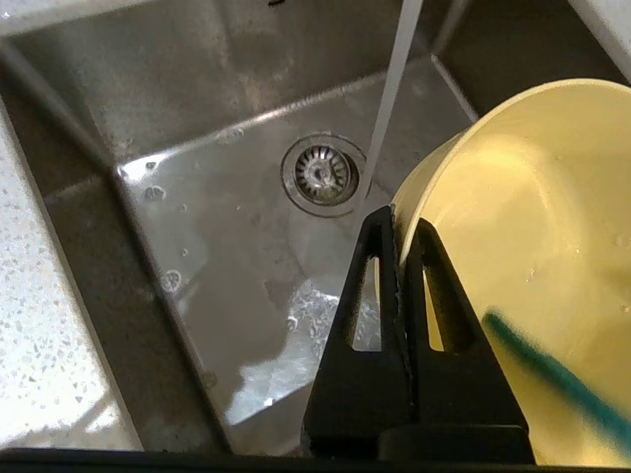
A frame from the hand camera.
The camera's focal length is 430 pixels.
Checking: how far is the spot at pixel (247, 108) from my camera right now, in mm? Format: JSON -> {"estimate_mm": 557}
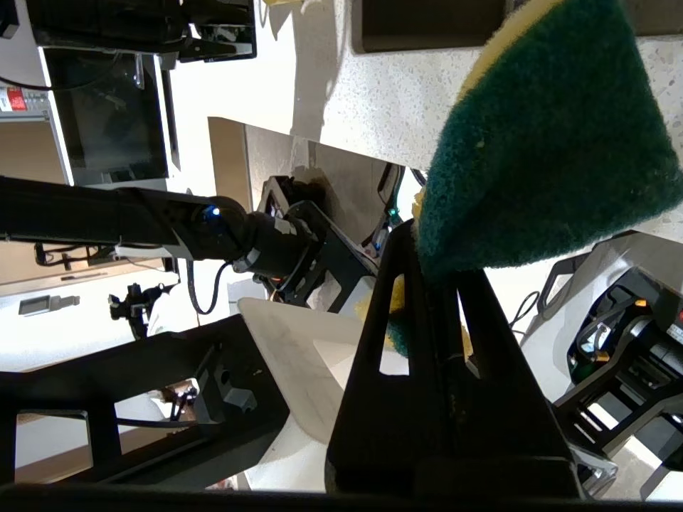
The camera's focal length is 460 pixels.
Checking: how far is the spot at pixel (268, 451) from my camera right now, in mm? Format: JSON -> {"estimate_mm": 267}
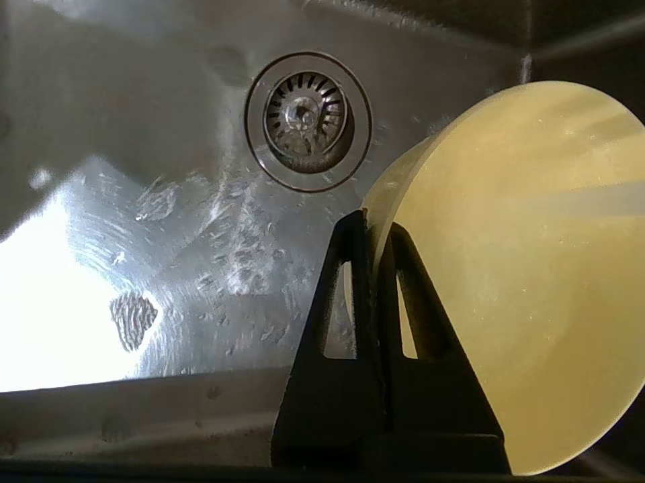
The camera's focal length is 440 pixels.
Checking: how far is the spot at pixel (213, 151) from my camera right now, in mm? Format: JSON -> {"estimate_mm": 358}
